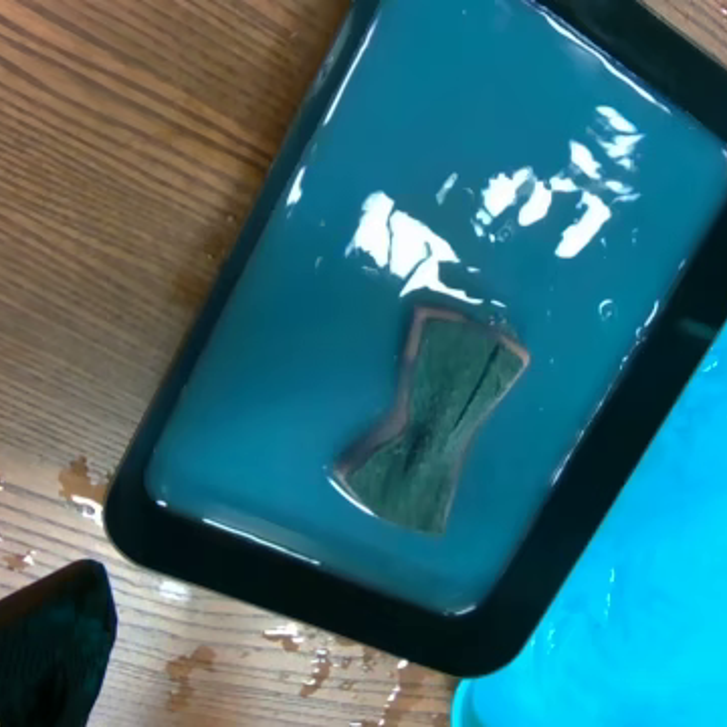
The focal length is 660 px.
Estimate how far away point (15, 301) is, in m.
0.253
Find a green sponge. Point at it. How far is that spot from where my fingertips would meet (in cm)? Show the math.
Where the fingertips would meet: pixel (426, 598), depth: about 9.5 cm
Green sponge: pixel (463, 362), depth: about 26.4 cm
Forward = object depth - fingertip depth = 26.4 - 9.5 = 16.9 cm
Right of the fingertips: about 1.3 cm
Down from the fingertips: about -3.5 cm
Total distance = sqrt(forward^2 + right^2 + down^2) = sqrt(16.9^2 + 1.3^2 + (-3.5)^2) = 17.3 cm
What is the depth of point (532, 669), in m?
0.342
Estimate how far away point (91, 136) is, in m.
0.243
